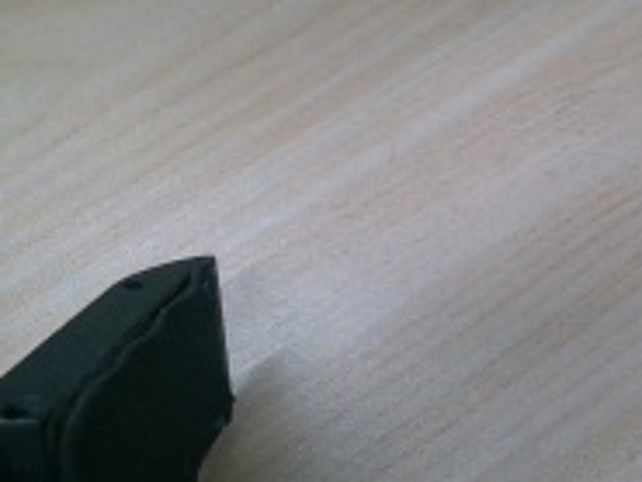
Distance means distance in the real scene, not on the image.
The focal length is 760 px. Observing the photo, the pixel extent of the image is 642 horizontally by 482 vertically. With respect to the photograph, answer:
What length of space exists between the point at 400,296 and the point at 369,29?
53mm

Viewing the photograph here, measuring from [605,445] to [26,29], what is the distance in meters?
0.124

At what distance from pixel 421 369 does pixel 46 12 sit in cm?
9.9

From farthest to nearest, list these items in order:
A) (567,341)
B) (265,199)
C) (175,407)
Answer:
(265,199) → (567,341) → (175,407)

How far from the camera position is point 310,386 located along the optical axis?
106 millimetres

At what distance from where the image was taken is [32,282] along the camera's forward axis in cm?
12.2

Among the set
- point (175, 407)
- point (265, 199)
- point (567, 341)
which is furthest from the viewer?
point (265, 199)

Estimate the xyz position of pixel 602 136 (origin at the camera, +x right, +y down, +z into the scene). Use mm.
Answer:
(46, -17, 117)

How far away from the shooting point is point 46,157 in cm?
13.4

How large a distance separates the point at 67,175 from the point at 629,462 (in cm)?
9.7

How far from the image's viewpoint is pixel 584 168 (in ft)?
0.376

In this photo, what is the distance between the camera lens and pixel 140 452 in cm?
7.4

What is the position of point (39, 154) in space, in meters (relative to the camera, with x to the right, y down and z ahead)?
(-0.045, -0.014, 0.135)

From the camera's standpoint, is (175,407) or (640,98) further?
(640,98)

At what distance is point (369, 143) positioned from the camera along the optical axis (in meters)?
0.124

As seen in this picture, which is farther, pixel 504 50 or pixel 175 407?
pixel 504 50

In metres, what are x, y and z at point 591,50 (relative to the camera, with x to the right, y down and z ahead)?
(0.047, -0.033, 0.126)

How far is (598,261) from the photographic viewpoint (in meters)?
0.107

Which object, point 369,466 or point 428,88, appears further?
point 428,88

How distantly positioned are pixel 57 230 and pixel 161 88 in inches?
1.19

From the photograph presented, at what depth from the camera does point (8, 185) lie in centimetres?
13.2

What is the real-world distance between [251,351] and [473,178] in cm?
4.3

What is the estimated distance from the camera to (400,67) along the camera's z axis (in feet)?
0.430
